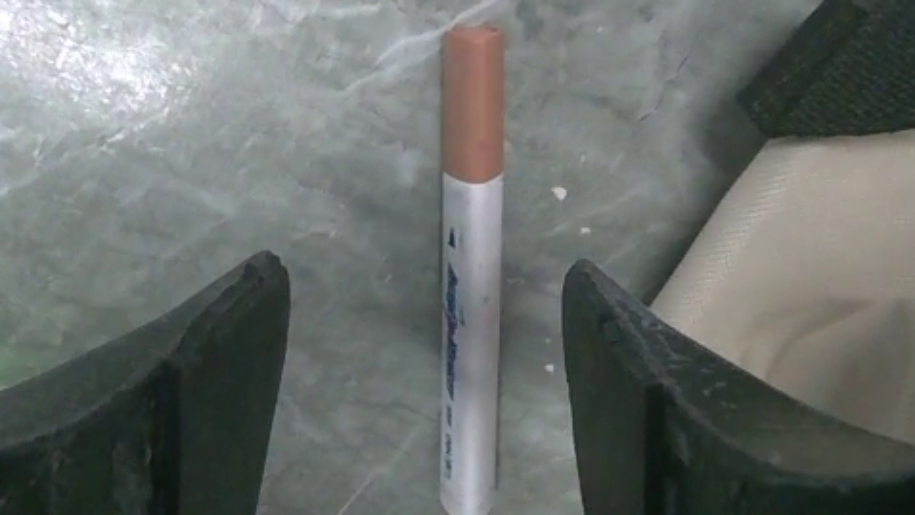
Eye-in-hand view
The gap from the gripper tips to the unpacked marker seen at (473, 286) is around 0.033 metres.
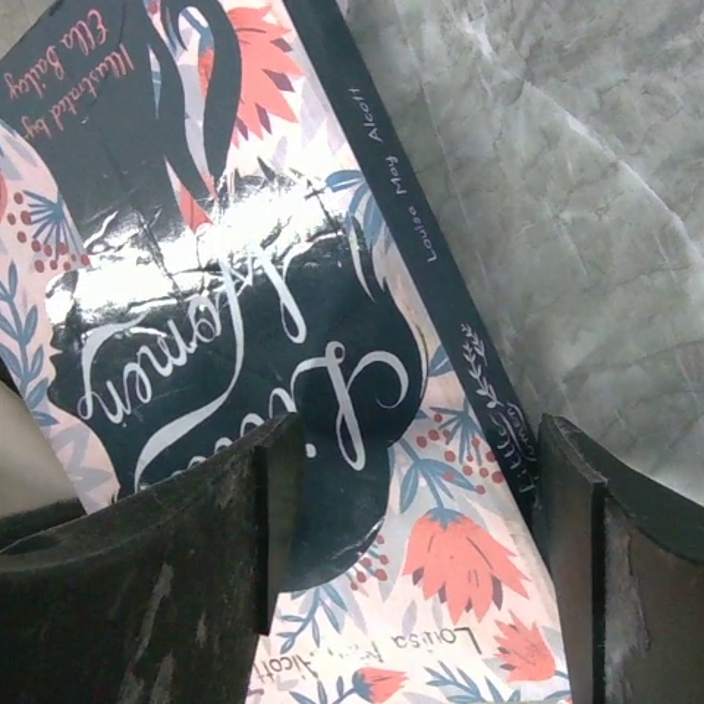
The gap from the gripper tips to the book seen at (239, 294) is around 0.053 metres.
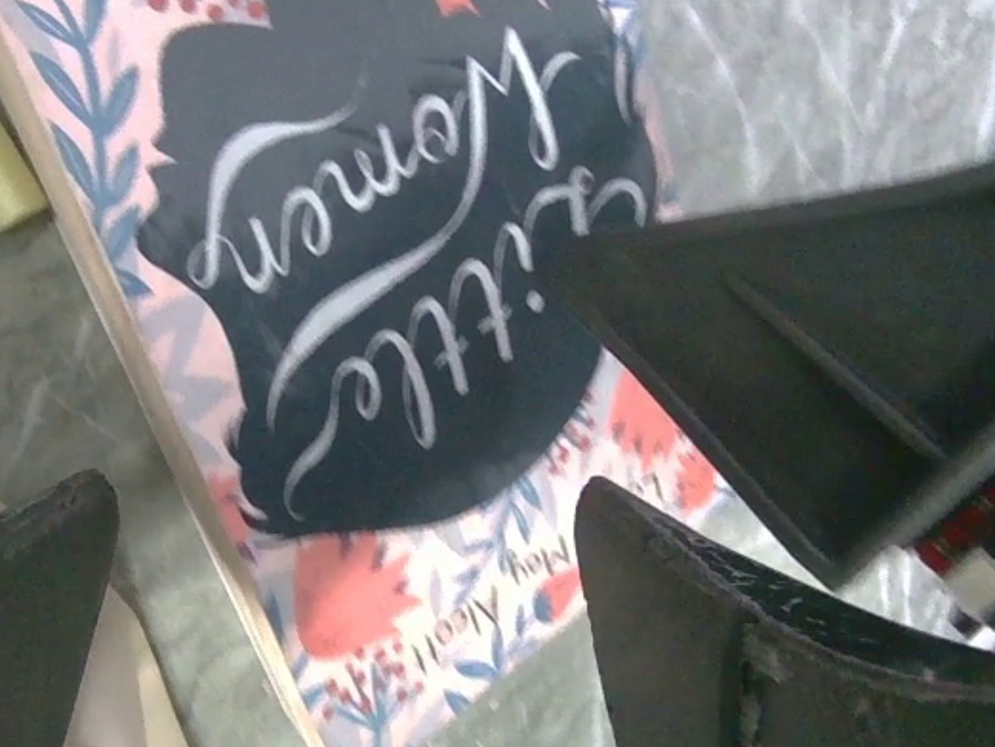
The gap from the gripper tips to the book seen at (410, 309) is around 0.034 metres.
